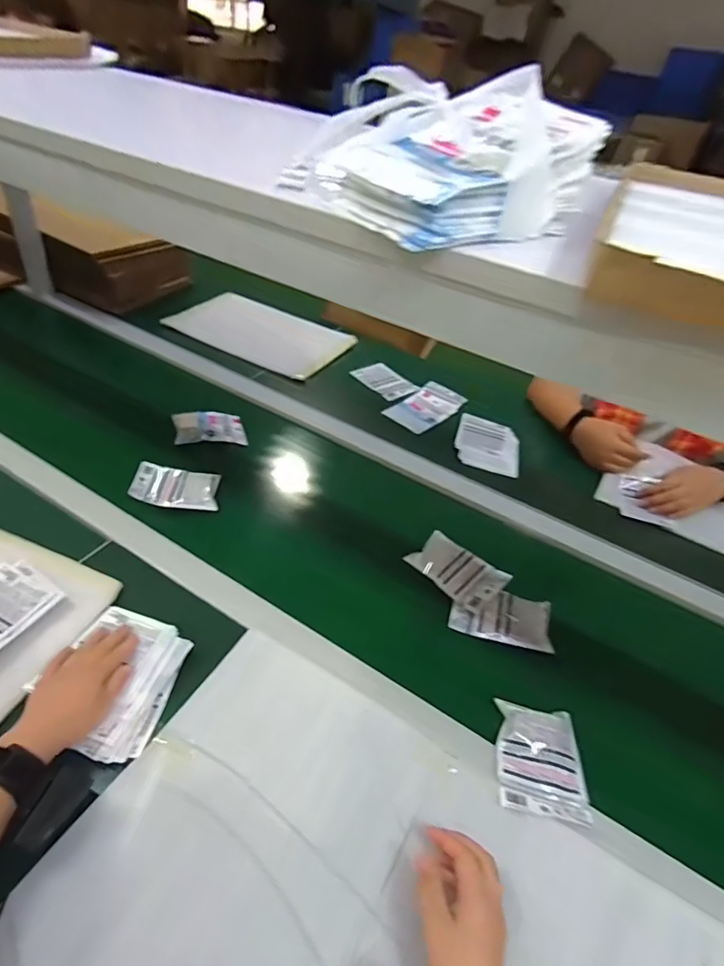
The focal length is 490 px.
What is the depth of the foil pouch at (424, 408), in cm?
106.5
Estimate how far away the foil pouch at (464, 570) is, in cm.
75.1
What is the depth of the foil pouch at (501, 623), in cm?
70.0
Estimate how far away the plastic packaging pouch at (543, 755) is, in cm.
55.8
